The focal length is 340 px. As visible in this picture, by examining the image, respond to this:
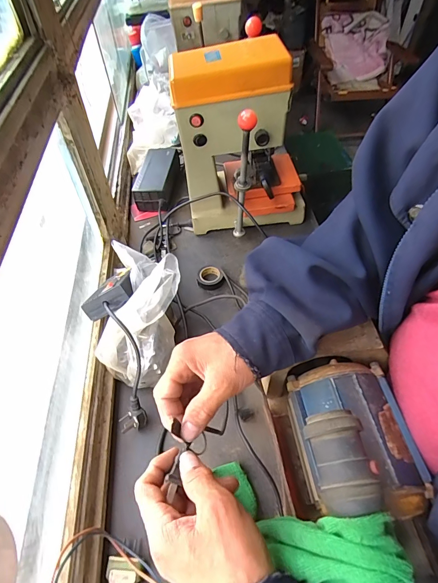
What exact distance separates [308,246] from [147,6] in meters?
0.70

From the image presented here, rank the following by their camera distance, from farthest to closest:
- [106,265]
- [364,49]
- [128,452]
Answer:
[364,49], [106,265], [128,452]

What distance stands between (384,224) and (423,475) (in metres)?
0.21

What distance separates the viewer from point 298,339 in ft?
1.06

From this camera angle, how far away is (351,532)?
21.1 centimetres

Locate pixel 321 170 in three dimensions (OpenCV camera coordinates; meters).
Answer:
(0.380, -0.449, 1.259)

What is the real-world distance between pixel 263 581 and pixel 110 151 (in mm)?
729

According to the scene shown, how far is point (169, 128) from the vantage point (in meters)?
0.74

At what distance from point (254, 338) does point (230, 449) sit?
0.688 ft

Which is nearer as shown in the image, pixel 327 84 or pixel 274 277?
pixel 274 277

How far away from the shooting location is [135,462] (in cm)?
44.4

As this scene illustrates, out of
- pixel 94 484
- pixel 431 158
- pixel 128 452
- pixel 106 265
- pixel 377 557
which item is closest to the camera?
pixel 377 557

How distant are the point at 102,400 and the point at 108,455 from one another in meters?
0.07

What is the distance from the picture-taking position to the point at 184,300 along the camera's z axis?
582mm

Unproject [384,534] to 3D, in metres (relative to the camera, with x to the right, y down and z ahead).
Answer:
(0.097, 0.142, 0.208)

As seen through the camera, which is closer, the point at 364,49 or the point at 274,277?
the point at 274,277

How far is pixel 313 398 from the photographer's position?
32.8cm

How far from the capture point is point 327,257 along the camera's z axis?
322 millimetres

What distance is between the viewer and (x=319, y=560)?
0.23 metres

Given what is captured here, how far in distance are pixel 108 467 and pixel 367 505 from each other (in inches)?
12.64

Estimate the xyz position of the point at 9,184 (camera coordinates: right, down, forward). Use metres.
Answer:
(-0.171, -0.088, 0.271)

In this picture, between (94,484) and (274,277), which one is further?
(94,484)

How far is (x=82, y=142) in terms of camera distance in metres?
0.47
